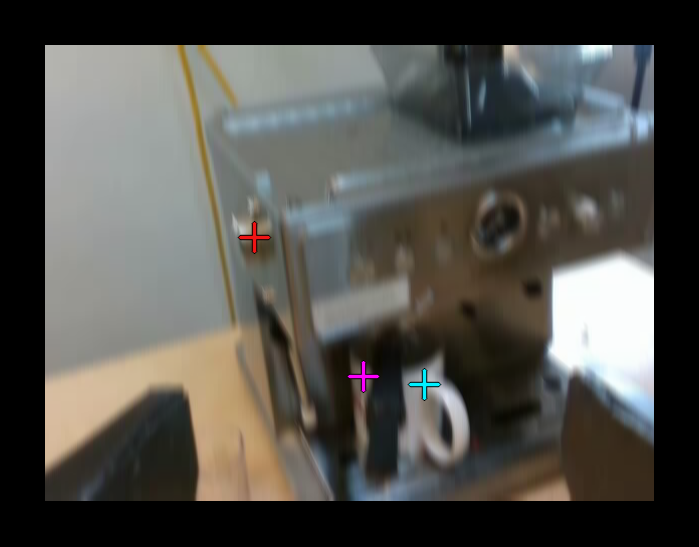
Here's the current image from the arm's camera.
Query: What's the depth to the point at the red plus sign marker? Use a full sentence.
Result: The point at the red plus sign marker is at a depth of 16.8 in.
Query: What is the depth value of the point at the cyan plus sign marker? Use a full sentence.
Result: From the lens, the point at the cyan plus sign marker is about 19.3 in away.
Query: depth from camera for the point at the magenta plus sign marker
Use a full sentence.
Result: Relative to the camera, the point at the magenta plus sign marker sits at a depth of 19.7 in.
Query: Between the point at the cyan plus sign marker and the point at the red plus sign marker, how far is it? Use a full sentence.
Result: The actual distance between the point at the red plus sign marker and the point at the cyan plus sign marker is close to 7.2 in.
